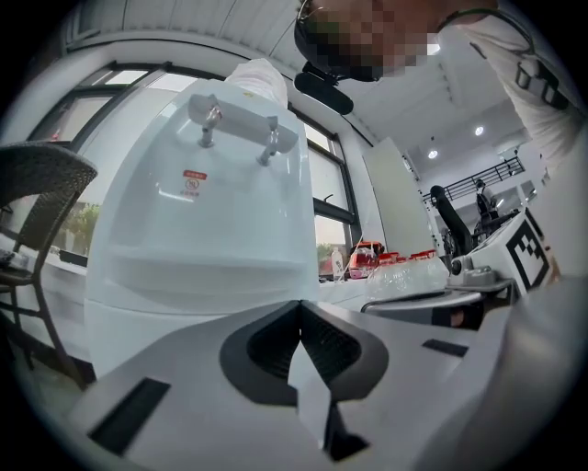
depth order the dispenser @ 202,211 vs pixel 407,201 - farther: pixel 407,201
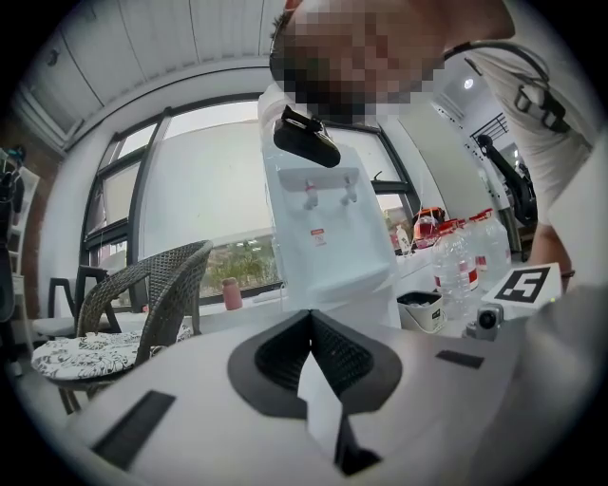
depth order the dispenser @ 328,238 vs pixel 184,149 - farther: pixel 184,149
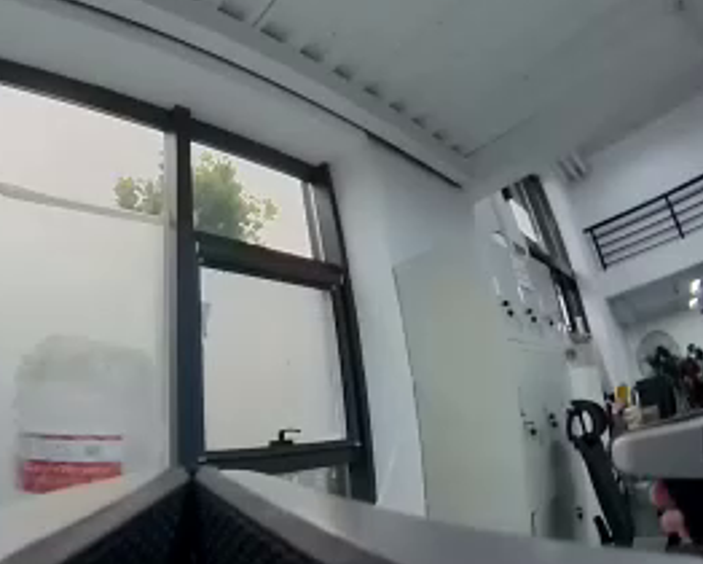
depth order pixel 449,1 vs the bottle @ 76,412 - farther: pixel 449,1
